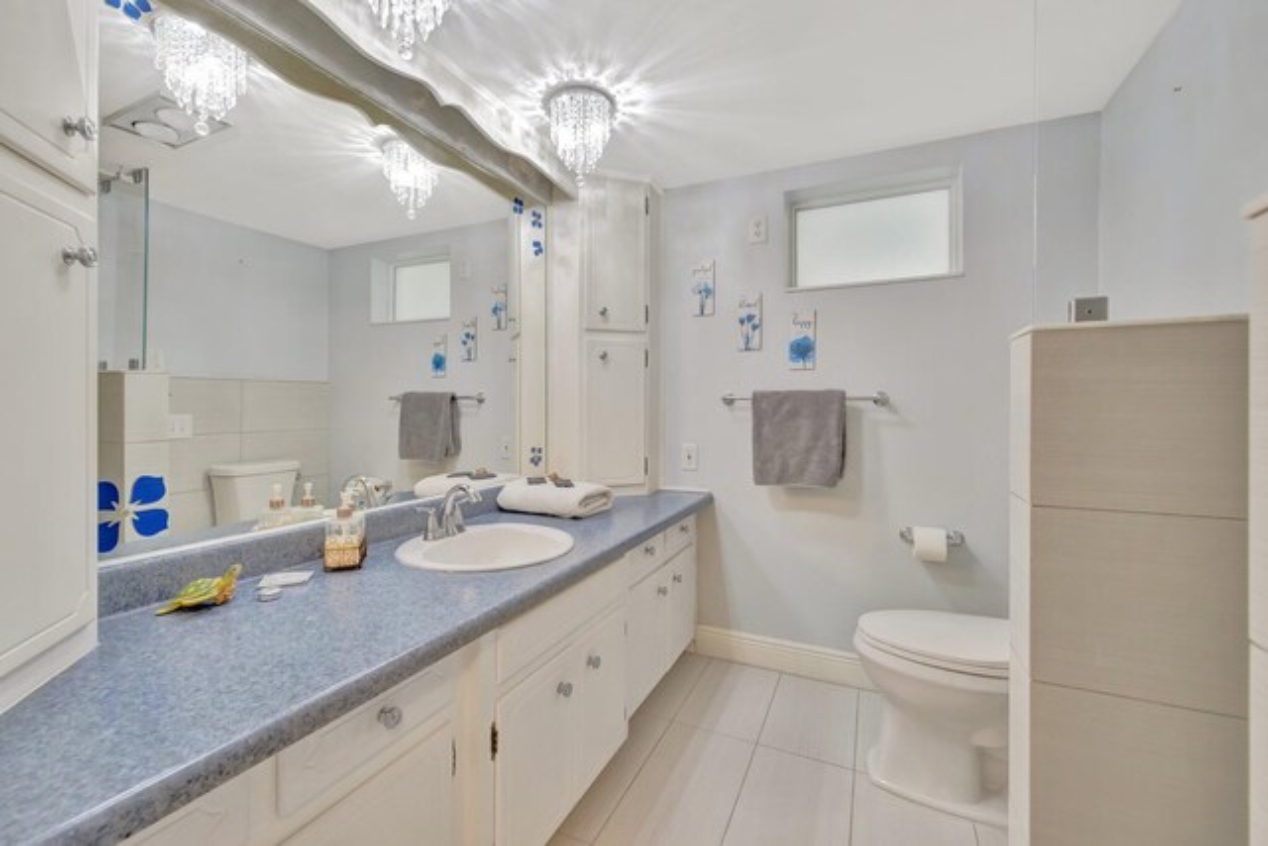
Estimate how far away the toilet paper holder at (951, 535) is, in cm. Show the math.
Edges: (898, 535), (965, 539)
Real size ≈ 25.3 cm
Size in pixels = √((965 - 898)² + (539 - 535)²) = 67 px
Focal length ≈ 520 px
Distance from the camera = focal length × real size / size in pixels = 520 × 25.3 / 67 = 196.4 cm
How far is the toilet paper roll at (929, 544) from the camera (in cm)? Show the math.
Edges: (911, 544), (948, 544)
Real size ≈ 13.8 cm
Size in pixels = 948 - 911 = 37 px
Distance from the camera = focal length × real size / size in pixels = 520 × 13.8 / 37 = 193.9 cm
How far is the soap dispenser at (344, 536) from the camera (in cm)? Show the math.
Edges: (344, 490), (344, 571)
Real size ≈ 19.3 cm
Size in pixels = 571 - 490 = 81 px
Distance from the camera = focal length × real size / size in pixels = 520 × 19.3 / 81 = 123.9 cm
